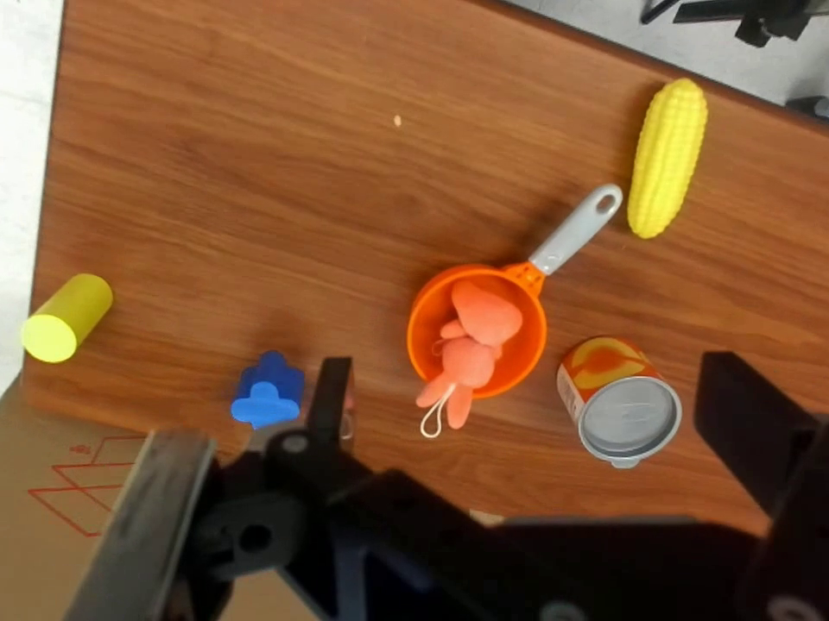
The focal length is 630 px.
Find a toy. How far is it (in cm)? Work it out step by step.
Pixel: (673, 130)
Edges: (642, 237), (688, 79)
Apparent size = √((688 − 642)² + (237 − 79)²) = 165 px
True size ≈ 8.9 cm
Depth = focal length × true size / apparent size = 630 × 8.9 / 165 = 34.0 cm
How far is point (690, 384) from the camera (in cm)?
45.1
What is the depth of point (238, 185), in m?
0.378
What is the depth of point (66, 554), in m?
0.379
